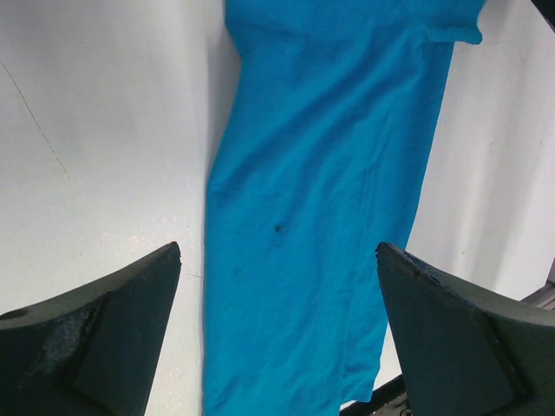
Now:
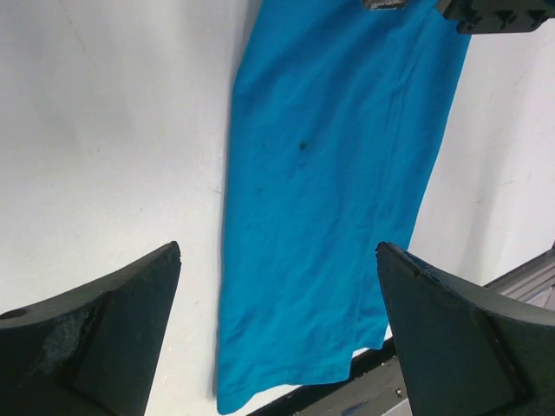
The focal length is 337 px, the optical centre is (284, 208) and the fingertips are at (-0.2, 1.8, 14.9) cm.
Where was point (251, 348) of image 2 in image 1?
[236, 413]
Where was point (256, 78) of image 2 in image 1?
[229, 176]
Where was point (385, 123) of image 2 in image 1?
[359, 198]
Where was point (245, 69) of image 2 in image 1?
[218, 169]
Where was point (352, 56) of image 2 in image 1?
[321, 147]
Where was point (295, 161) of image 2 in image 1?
[271, 242]
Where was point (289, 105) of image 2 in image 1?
[262, 195]
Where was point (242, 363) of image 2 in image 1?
out of view
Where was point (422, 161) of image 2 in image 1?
[399, 227]
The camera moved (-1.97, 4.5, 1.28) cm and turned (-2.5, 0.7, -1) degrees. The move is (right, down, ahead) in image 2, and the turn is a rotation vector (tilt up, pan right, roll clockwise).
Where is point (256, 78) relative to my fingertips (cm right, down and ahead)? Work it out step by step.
In image 1: (229, 176)
Lens distortion: small
With the camera's turn undone = (229, 176) rotated by (2.5, -0.7, 1) degrees = (225, 160)
Disparity in y = 160 − 78 = 82 px
Pixels from centre = 160 − 208 = -48 px
Depth = (focal length × move down − pixels from centre × move ahead) ÷ disparity = (337 × 4.5 − (-48) × 1.28) ÷ 82 = (1516.5 − (-61.44)) ÷ 82 = 1577.94 ÷ 82 = 19.2 cm
Right of the camera = (x − centre x) × depth ÷ focal length = (256 − 284) × 19.2 ÷ 337 = -1.6 cm
Down from the camera = (y − centre y) × depth ÷ focal length = (78 − 208) × 19.2 ÷ 337 = -7.4 cm
Offset = (right, down, depth) − fingertips = (-1.6, -7.4, 19.2) − (-0.2, 1.8, 14.9) = (-1.4, -9.2, 4.3) cm
Is that point where the fingertips would close? no
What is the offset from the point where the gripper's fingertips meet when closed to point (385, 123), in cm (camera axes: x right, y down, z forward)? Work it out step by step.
In image 1: (359, 198)
Lens distortion: small
With the camera's turn undone = (359, 198) rotated by (2.5, -0.7, 1) degrees = (355, 185)
Disparity in y = 185 − 123 = 62 px
Pixels from centre = 185 − 208 = -23 px
Depth = (focal length × move down − pixels from centre × move ahead) ÷ disparity = (337 × 4.5 − (-23) × 1.28) ÷ 62 = (1516.5 − (-29.44)) ÷ 62 = 1545.94 ÷ 62 = 24.9 cm
Right of the camera = (x − centre x) × depth ÷ focal length = (385 − 284) × 24.9 ÷ 337 = 7.5 cm
Down from the camera = (y − centre y) × depth ÷ focal length = (123 − 208) × 24.9 ÷ 337 = -6.3 cm
Offset = (right, down, depth) − fingertips = (7.5, -6.3, 24.9) − (-0.2, 1.8, 14.9) = (7.7, -8.1, 10.0) cm
Is that point where the fingertips would close? no
